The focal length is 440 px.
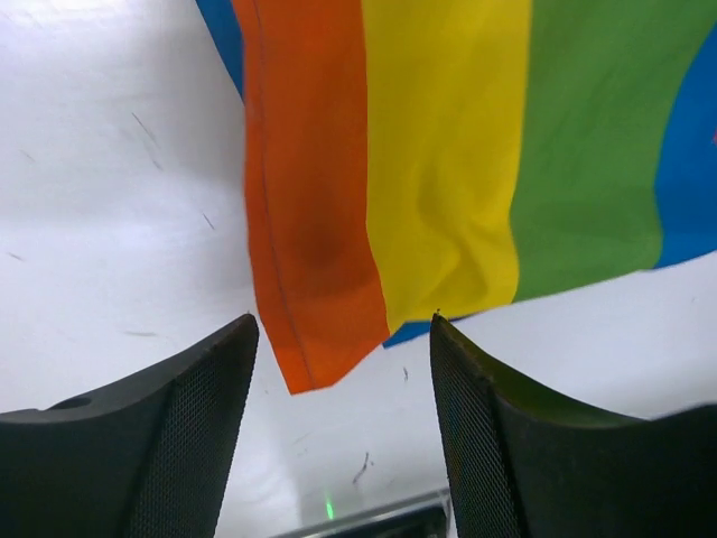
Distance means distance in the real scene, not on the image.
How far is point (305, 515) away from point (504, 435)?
1.063 ft

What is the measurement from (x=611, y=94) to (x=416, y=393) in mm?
195

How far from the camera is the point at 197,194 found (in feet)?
0.555

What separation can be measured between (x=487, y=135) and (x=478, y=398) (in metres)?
0.103

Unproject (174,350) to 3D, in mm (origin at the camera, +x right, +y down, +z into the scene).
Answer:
(-90, 37, 213)

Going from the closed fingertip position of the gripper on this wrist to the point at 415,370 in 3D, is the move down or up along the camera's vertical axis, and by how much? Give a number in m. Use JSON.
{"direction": "down", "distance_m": 0.042}

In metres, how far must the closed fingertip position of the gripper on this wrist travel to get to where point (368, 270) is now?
0.040

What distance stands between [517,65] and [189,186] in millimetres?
124

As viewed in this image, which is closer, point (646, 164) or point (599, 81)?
point (599, 81)

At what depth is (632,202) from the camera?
0.184m

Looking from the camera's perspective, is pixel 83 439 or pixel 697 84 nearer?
pixel 83 439

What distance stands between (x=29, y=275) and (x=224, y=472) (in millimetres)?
122

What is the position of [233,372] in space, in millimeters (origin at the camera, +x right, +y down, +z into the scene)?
(-35, 28, 124)

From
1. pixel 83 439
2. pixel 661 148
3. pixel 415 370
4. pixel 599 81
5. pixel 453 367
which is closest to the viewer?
pixel 83 439

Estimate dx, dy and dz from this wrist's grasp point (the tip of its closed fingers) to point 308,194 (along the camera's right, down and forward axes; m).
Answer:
(-0.012, -0.045, 0.011)

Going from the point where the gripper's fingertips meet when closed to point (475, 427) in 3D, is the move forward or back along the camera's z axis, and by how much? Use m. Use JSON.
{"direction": "back", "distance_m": 0.057}

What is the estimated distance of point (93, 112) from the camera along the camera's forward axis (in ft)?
0.473

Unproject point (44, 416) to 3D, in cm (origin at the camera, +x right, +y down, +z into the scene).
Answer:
(-4.8, 2.2, 6.6)

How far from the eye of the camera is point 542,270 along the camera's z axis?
0.186 metres

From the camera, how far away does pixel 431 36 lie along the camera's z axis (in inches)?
5.32

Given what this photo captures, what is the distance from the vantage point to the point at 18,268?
17.0 cm

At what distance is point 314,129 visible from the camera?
0.146 metres

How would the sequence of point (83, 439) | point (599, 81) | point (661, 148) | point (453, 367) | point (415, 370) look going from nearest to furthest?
point (83, 439) < point (453, 367) < point (599, 81) < point (661, 148) < point (415, 370)

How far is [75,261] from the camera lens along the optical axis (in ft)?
0.572

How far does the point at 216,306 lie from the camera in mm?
203

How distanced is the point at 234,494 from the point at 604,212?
0.287 m
